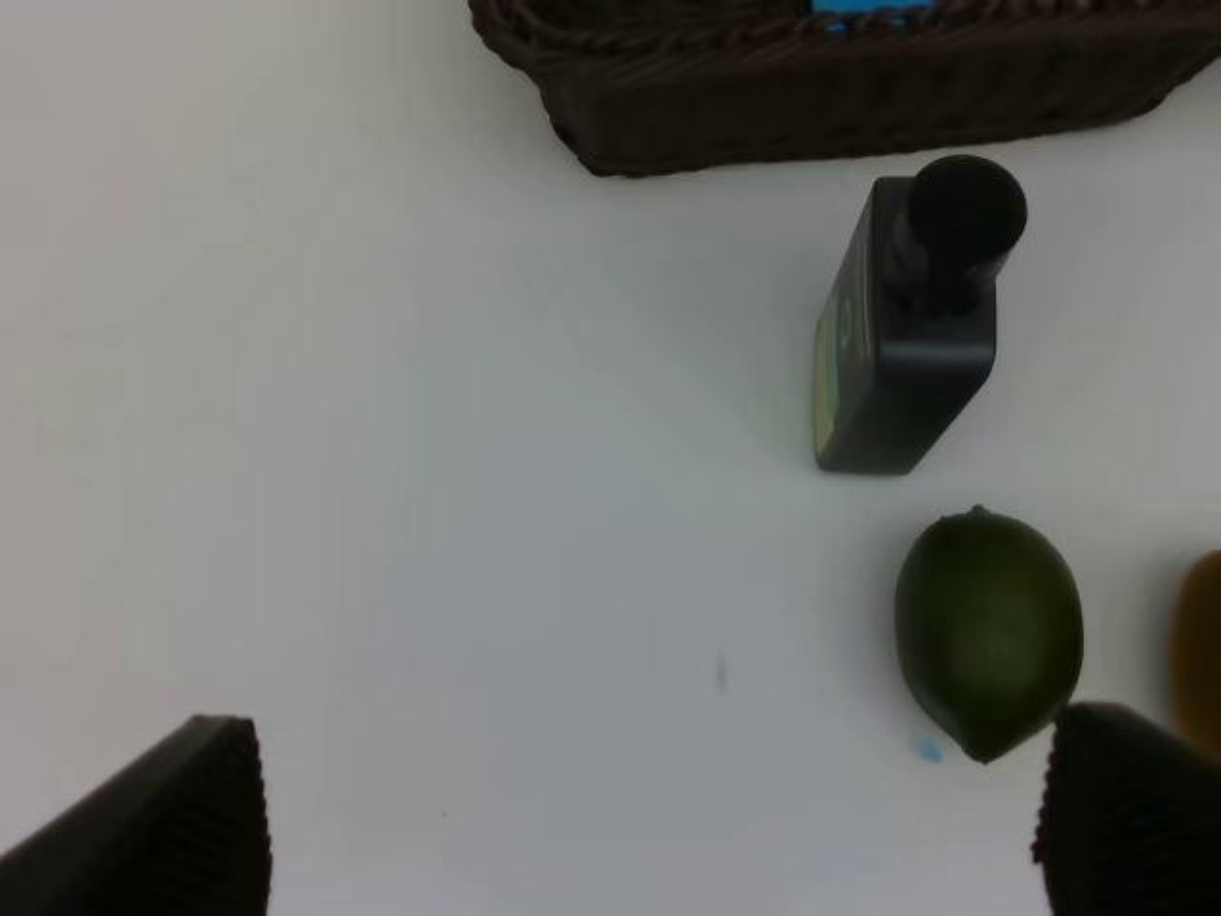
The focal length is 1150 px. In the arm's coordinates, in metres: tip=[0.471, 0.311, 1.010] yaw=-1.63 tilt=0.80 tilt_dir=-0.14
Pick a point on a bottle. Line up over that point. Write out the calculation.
Bottle: at (914, 315)
Spot straight below the gripper: (560, 883)
Error right in the image ≈ 0.094 m
Error up in the image ≈ 0.147 m
Image right, in the arm's axes = (cos(yaw), sin(yaw)) = (cos(-1.63), sin(-1.63)) = (-0.059, -0.998)
Image up, in the arm's axes = (-sin(yaw), cos(yaw)) = (0.998, -0.059)
Move = error right × image right + error up × image up = 0.094 × (-0.059, -0.998) + 0.147 × (0.998, -0.059) = (0.141, -0.102) m
Goal = tip + move = (0.471, 0.311) + (0.141, -0.102) = (0.612, 0.209) m
Length of the move = √(0.141² + (-0.102)²) = 0.174 m
Lined up before the move (within 0.02 m)? 0.174 ≥ 0.02, so no
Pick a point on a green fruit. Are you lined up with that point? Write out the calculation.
Green fruit: at (991, 632)
Spot straight below the gripper: (560, 883)
Error right in the image ≈ 0.131 m
Error up in the image ≈ 0.071 m
Image right, in the arm's axes = (cos(yaw), sin(yaw)) = (cos(-1.63), sin(-1.63)) = (-0.059, -0.998)
Image up, in the arm's axes = (-sin(yaw), cos(yaw)) = (0.998, -0.059)
Move = error right × image right + error up × image up = 0.131 × (-0.059, -0.998) + 0.071 × (0.998, -0.059) = (0.063, -0.135) m
Goal = tip + move = (0.471, 0.311) + (0.063, -0.135) = (0.534, 0.176) m
Length of the move = √(0.063² + (-0.135)²) = 0.149 m
Lined up (within 0.02 m)? 0.149 ≥ 0.02, so no
